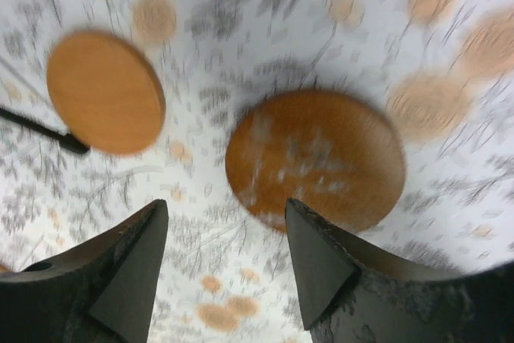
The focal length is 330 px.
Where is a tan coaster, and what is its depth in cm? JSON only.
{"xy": [314, 150], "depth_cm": 19.4}
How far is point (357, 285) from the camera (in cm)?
6.8
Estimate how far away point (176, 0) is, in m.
0.182
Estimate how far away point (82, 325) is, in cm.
6.5
